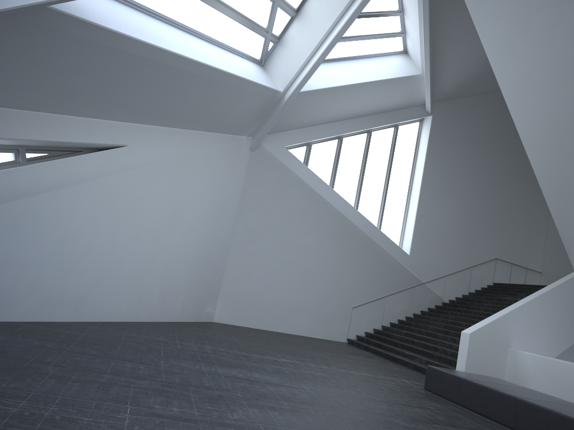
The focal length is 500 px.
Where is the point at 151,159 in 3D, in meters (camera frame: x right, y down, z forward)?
(-3.02, -1.23, 11.08)

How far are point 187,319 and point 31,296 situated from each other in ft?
19.0

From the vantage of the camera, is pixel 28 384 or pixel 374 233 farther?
pixel 374 233

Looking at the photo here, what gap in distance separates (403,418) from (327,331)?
35.6ft

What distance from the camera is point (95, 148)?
10.1m

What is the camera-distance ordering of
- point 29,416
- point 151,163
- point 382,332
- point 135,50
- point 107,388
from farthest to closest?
point 382,332 → point 151,163 → point 135,50 → point 107,388 → point 29,416

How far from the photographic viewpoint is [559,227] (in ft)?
47.8

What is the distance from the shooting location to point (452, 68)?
1840 cm

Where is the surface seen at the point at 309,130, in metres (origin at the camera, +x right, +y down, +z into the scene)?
(0.77, -2.94, 17.34)

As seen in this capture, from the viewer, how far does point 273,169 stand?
54.4 feet

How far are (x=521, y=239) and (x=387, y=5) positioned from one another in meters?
13.6

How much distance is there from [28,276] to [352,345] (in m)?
11.5

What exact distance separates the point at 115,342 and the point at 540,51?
10236mm

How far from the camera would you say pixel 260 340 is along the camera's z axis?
12.9m

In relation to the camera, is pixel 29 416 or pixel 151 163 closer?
pixel 29 416

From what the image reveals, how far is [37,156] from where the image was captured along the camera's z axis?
8.92 meters

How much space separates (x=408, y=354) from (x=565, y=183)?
627cm

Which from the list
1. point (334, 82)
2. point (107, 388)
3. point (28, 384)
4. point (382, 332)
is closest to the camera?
point (28, 384)

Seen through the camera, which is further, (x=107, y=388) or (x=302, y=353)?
(x=302, y=353)

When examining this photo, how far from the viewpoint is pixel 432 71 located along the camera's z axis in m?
17.9

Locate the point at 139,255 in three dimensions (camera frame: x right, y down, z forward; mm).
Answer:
(-3306, 897, 11126)

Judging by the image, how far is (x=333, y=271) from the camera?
17686mm

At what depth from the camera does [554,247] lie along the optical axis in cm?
2346
